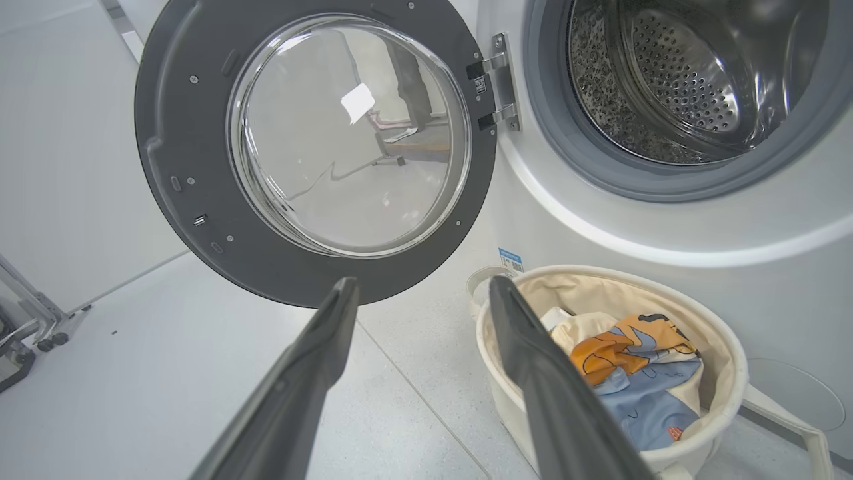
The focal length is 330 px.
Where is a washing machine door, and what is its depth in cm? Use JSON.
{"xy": [200, 161], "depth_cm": 35.9}
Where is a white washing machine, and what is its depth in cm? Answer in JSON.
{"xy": [666, 226], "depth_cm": 42.3}
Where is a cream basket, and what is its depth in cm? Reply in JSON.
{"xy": [723, 373], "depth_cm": 33.6}
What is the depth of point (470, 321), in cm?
80.6
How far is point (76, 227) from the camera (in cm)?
146.1
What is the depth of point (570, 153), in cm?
49.2
